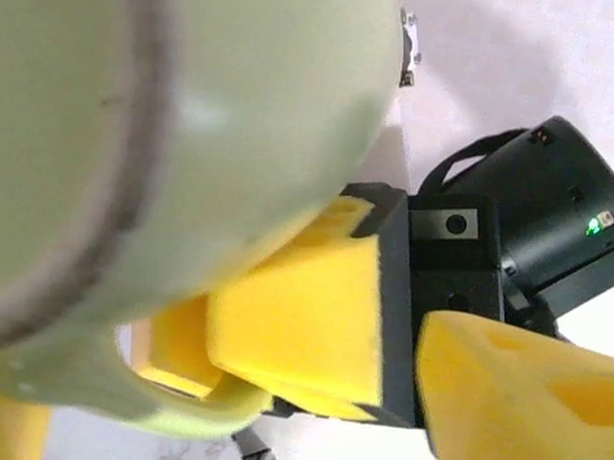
Input: Need the left-right offset of the handle @ (43,381) wrt the fingertips.
A. right: 1 inch
B. left: 1 inch
Output: B
